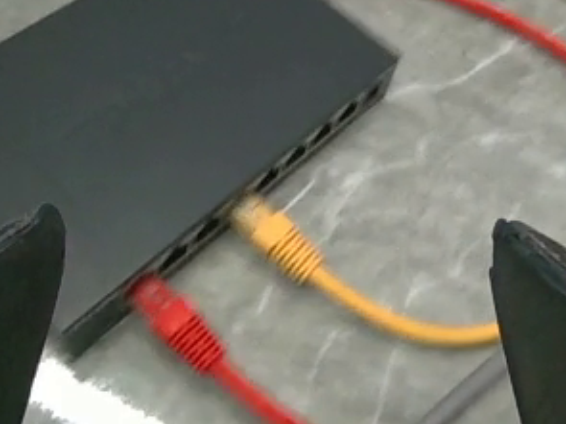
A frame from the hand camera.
the spot at pixel (x=68, y=52) depth from viewpoint ... 264 millimeters
distance from camera to the spot at pixel (x=6, y=116) ... 249 millimeters
the spot at pixel (x=426, y=148) depth from viewpoint ... 295 millimeters
camera range to the spot at pixel (x=294, y=403) ... 241 millimeters
the spot at pixel (x=311, y=221)/the spot at pixel (x=444, y=29) farther from lens ... the spot at pixel (x=444, y=29)
